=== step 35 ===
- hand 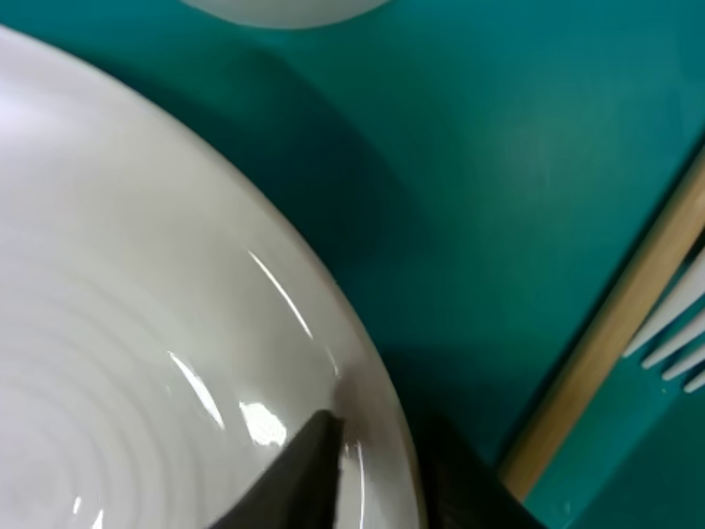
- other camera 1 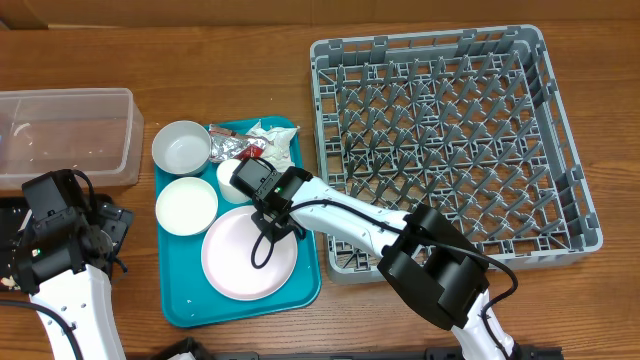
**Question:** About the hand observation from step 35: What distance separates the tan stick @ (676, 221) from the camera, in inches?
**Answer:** 3.2 inches

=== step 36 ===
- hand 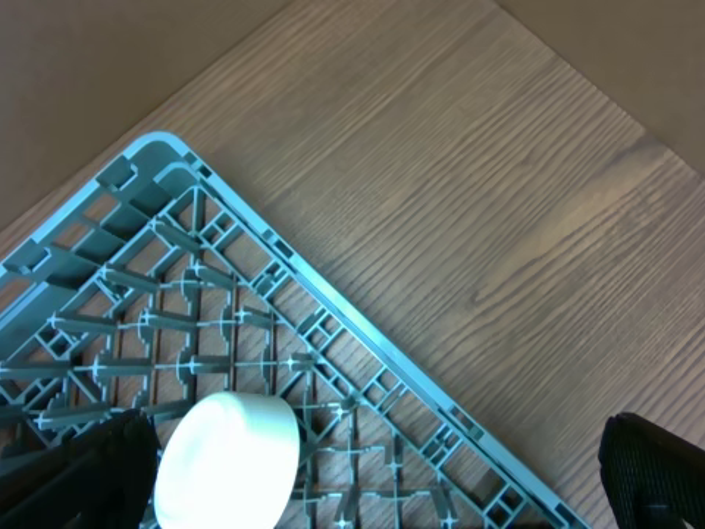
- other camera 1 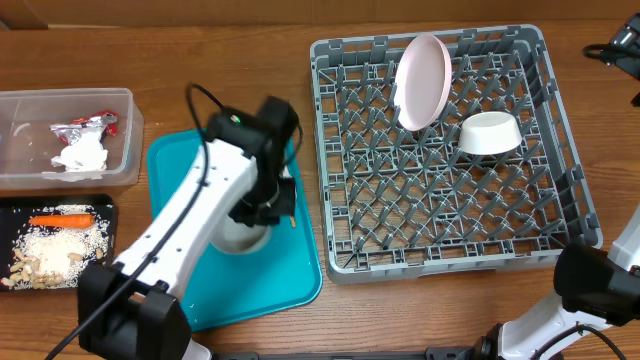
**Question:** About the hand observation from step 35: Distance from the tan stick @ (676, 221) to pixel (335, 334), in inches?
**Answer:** 2.6 inches

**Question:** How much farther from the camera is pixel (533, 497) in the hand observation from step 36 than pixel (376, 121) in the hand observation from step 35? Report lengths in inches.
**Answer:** 9.3 inches

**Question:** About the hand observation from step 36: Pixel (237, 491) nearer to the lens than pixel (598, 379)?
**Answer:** yep

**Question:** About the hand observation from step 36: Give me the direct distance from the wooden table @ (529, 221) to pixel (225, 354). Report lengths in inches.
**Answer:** 12.5 inches

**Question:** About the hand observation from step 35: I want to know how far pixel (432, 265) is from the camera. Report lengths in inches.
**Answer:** 3.6 inches

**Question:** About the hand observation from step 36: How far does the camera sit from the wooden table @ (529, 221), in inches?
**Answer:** 18.1 inches

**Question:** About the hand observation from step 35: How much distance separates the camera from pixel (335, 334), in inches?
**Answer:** 3.6 inches

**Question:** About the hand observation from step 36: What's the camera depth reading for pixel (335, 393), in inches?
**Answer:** 17.0 inches

